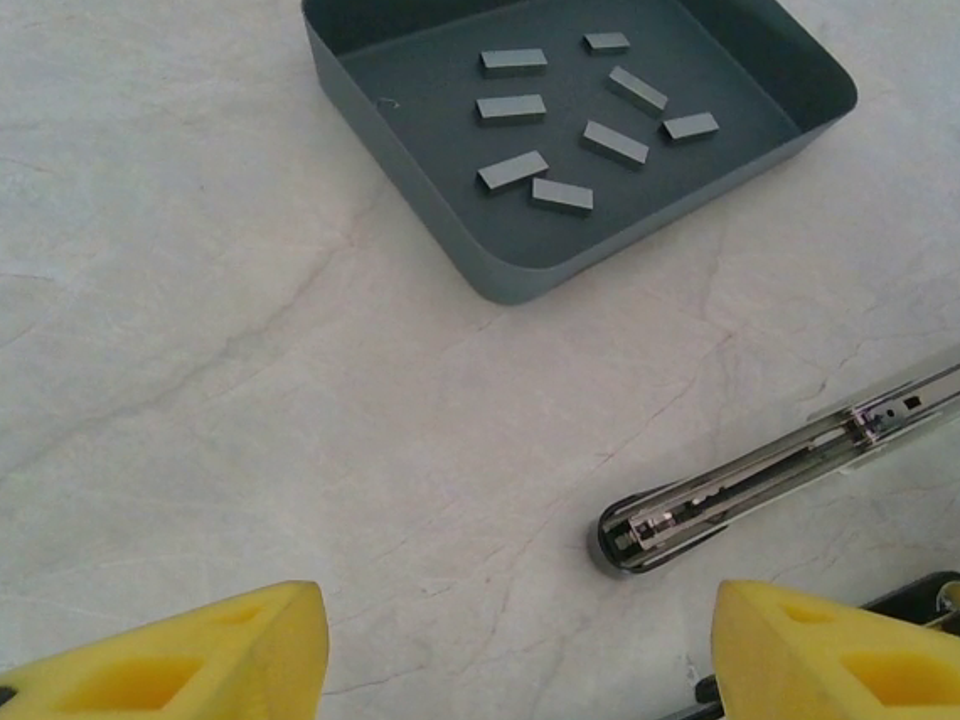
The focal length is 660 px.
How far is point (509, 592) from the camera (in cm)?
25.5
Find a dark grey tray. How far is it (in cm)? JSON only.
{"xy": [423, 86], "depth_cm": 34.9}
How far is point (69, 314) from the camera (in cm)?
25.9
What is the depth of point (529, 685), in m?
0.243
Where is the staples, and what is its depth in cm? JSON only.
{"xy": [561, 194], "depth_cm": 33.2}
